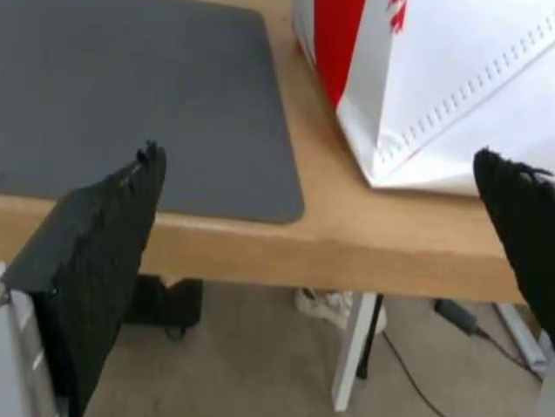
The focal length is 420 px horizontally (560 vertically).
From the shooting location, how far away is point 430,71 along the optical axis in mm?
220

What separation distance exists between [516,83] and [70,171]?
0.234 m

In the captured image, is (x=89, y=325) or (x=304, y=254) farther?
(x=304, y=254)

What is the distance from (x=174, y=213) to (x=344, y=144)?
0.425ft

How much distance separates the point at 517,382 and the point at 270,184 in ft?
4.514

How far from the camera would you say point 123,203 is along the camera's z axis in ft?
0.351

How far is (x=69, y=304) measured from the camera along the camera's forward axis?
0.086 m

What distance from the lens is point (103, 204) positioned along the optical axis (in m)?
0.100

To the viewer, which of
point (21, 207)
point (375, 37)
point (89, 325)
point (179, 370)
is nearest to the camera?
point (89, 325)

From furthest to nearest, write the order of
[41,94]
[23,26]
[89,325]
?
[23,26], [41,94], [89,325]

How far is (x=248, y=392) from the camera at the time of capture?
3.636 ft

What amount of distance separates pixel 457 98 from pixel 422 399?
1109 mm

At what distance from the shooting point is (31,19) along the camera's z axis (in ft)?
1.178

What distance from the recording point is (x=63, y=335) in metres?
0.084

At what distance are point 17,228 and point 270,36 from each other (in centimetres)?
33.2

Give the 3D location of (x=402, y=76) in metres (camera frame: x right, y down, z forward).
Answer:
(0.067, -0.053, 0.222)

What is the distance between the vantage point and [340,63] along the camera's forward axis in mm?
251

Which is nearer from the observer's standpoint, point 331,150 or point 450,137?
point 450,137

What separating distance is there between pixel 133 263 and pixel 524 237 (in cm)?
10.3

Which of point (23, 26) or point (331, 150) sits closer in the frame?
point (331, 150)

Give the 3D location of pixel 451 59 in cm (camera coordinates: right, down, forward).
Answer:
(9.2, -5.9, 21.8)

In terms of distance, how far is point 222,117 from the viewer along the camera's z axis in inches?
11.14

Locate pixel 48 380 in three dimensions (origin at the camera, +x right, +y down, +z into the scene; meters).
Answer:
(-0.043, 0.024, 0.082)
